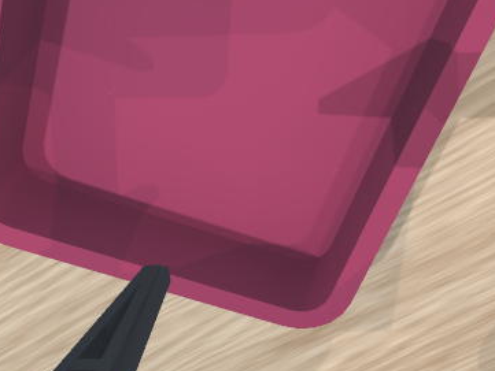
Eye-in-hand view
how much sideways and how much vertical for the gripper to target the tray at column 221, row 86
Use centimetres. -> It needs 3.9 cm left and 1.1 cm up.
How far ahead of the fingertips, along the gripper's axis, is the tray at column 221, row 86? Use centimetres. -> 7.5 cm ahead.
